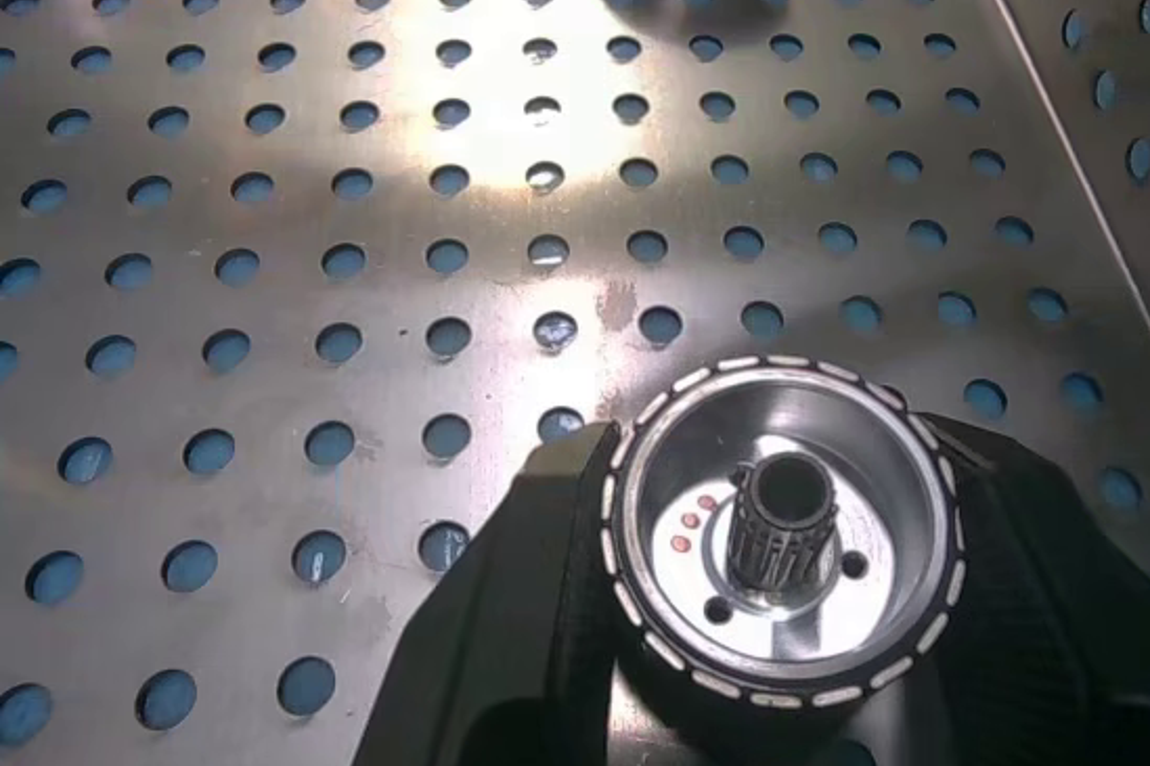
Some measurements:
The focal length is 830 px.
What width must the gripper clear to close on the roller?
3.7 centimetres.
Looking at this photo, what's the depth of the roller?
8.5 centimetres.
